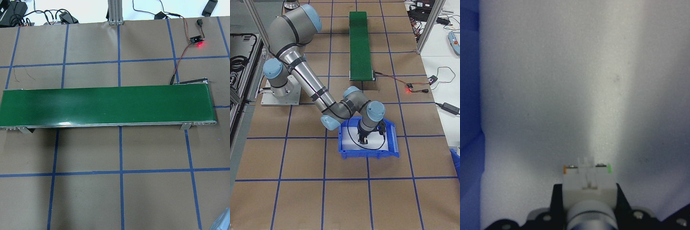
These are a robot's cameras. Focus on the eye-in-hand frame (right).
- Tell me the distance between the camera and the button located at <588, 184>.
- 13.1 cm.
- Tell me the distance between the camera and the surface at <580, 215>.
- 11.5 cm.
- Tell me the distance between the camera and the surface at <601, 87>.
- 17.4 cm.
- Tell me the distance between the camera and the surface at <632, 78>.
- 17.2 cm.
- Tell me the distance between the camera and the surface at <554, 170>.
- 19.5 cm.
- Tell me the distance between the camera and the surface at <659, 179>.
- 19.7 cm.
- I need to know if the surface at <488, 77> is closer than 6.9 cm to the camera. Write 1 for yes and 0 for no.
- 0
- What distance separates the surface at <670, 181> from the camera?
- 19.8 cm.
